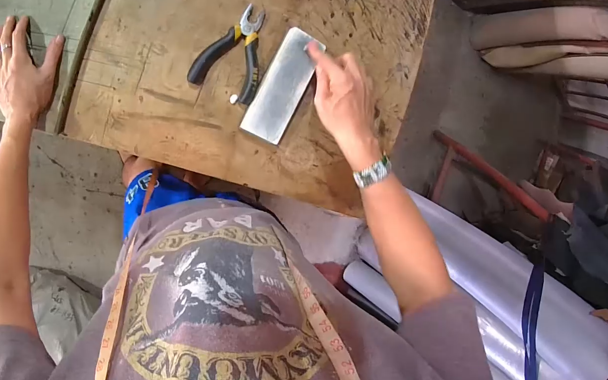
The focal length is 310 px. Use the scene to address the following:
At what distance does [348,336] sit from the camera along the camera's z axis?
26.1 cm

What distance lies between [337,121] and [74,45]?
0.387m

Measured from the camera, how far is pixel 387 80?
0.534 meters

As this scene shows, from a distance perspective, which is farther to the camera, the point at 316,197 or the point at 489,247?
the point at 489,247

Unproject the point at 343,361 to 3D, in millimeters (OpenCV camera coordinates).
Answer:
(36, 132, 212)

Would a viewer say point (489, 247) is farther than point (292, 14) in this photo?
Yes

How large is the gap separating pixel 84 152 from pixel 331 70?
3.600 feet

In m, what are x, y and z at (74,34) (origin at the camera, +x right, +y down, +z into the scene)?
(-0.306, -0.228, 0.298)

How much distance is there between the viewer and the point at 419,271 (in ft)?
1.149

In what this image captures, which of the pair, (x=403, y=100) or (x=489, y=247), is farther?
(x=489, y=247)

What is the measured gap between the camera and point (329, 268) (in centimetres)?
160.0

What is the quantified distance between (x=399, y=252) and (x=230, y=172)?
0.924 feet

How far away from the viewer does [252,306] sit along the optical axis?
239mm

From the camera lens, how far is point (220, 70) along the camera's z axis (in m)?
0.423

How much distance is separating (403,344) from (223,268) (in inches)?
7.63

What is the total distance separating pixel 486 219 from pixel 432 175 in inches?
17.40

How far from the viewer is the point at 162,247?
32.7 cm

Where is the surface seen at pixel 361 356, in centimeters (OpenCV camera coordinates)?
(5.6, 14.2, 23.6)

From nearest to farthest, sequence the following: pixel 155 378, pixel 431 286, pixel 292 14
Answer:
pixel 155 378 < pixel 431 286 < pixel 292 14

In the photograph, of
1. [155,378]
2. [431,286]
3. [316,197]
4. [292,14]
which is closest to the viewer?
[155,378]

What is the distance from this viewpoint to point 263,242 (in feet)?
1.170

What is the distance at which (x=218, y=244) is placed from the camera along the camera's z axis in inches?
11.85

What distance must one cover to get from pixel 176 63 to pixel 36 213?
1194 millimetres
